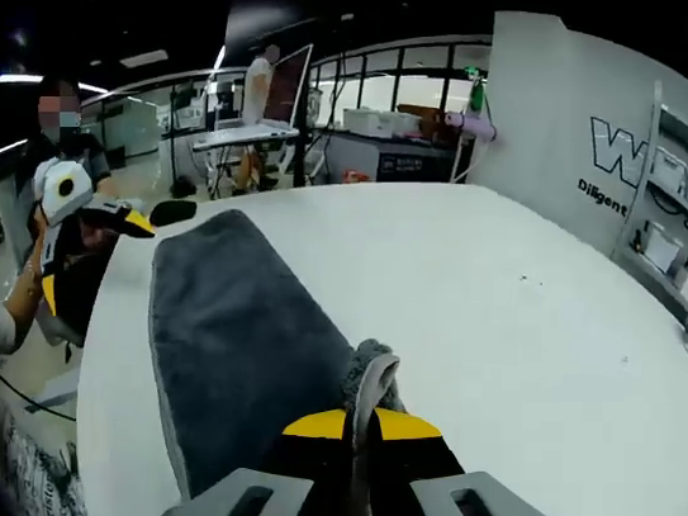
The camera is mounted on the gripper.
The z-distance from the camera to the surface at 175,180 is 277.1 cm.
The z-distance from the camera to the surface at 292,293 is 26.0 cm.
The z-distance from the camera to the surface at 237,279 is 27.9 cm.
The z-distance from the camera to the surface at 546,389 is 18.6 cm.
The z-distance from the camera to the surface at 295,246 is 38.0 cm.
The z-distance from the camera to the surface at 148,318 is 22.2 cm.
